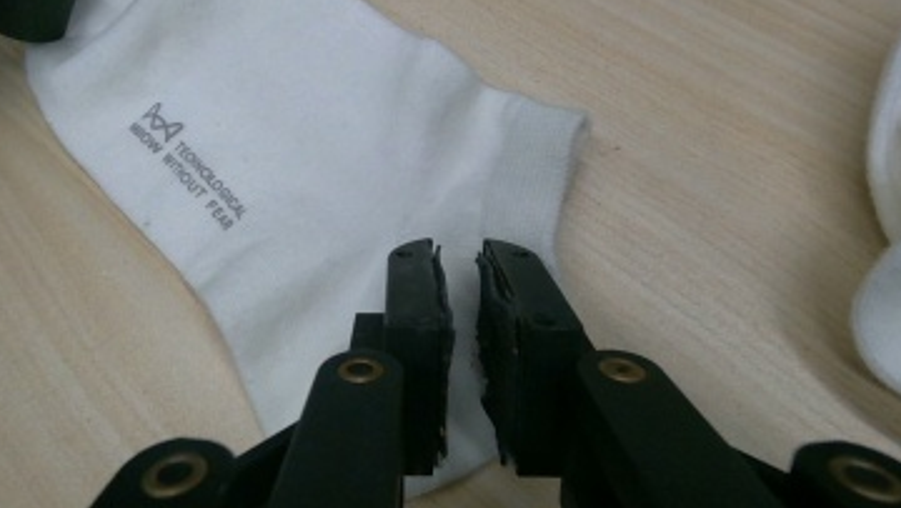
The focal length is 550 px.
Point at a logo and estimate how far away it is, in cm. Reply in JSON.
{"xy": [158, 123], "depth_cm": 14.4}
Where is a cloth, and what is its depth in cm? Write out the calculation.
Pixel: (299, 143)
Opposite edges: (219, 324), (391, 24)
Apparent span = sqrt((391 - 219)^2 + (324 - 24)^2) = 346 px
True span: about 8.7 cm
Distance = focal length * true span / apparent span = 550 * 8.7 / 346 = 13.8 cm
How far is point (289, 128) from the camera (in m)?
0.138
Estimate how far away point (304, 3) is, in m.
0.152
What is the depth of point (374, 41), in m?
0.142
